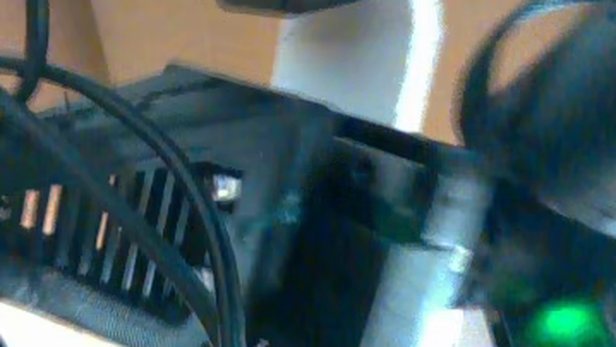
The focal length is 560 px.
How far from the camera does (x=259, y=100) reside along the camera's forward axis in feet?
0.371

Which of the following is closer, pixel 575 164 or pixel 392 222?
pixel 392 222

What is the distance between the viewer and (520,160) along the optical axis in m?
0.170

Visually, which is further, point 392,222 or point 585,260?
point 585,260

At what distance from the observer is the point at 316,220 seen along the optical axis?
0.123 meters

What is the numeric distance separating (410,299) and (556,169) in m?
0.075

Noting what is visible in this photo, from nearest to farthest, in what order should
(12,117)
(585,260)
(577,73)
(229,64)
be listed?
(12,117) < (577,73) < (585,260) < (229,64)

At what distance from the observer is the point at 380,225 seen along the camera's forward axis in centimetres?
11.9

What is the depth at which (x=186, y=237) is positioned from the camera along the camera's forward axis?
114 millimetres

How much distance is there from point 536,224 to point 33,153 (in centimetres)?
15.7

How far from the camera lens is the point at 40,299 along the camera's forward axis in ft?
0.353

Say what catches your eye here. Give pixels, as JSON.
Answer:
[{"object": "black cord", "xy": [218, 267]}]

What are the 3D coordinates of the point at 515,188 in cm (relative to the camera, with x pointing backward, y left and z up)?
(-18.1, -6.4, -0.5)

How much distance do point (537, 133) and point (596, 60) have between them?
23 millimetres

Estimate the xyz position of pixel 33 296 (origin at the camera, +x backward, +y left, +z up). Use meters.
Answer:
(-0.106, 0.055, -0.025)

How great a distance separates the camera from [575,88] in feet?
0.520

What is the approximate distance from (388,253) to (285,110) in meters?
0.035

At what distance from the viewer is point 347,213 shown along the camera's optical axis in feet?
0.396
